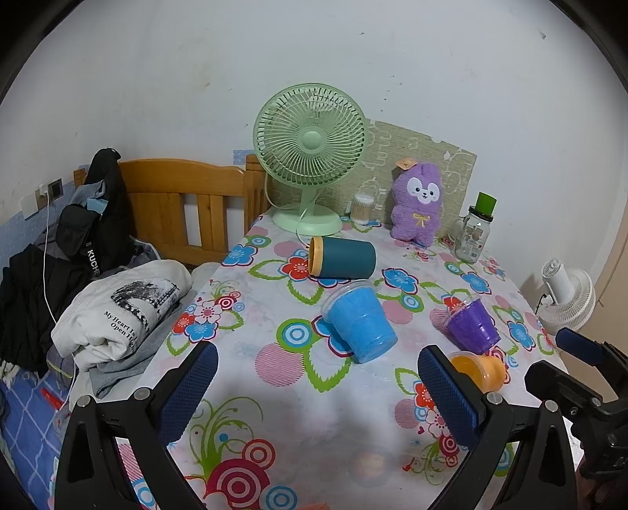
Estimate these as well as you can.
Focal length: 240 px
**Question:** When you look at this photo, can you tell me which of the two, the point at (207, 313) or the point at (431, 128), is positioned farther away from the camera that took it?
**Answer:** The point at (431, 128)

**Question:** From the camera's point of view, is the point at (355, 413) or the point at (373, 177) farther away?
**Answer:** The point at (373, 177)

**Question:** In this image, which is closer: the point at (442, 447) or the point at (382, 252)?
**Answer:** The point at (442, 447)

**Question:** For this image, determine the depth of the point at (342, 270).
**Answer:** 15.5 inches

